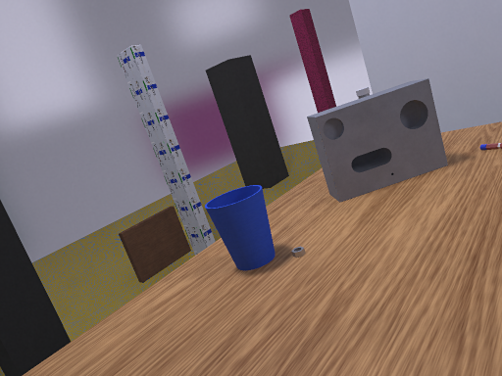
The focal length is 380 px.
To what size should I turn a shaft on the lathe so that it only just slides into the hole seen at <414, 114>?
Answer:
Around 51 millimeters.
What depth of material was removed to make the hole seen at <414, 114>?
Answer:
Around 25 millimeters.
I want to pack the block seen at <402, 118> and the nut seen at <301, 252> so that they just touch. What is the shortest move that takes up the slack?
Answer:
Around 185 millimeters.
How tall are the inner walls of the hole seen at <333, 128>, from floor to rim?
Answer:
Around 10 millimeters.
